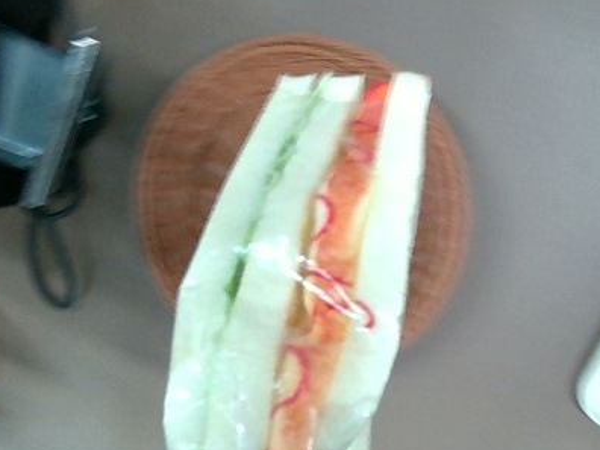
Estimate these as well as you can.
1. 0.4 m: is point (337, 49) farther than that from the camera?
yep
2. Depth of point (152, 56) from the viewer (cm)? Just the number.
57.3
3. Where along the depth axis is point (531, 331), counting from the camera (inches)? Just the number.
20.5
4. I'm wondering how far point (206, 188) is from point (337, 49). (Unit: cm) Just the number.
18.8
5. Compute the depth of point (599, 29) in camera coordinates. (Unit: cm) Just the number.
46.1
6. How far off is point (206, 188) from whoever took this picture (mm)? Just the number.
573
